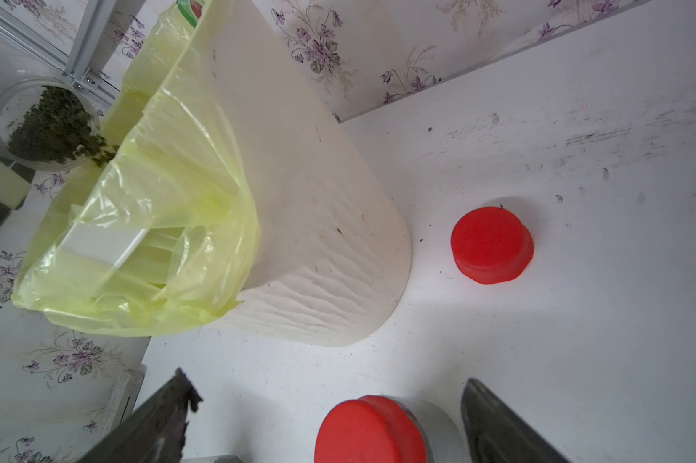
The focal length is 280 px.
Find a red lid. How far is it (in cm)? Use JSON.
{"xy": [370, 445], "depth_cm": 17.2}
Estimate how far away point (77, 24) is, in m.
0.56
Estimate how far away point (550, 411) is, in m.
0.22
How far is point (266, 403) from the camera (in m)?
0.40
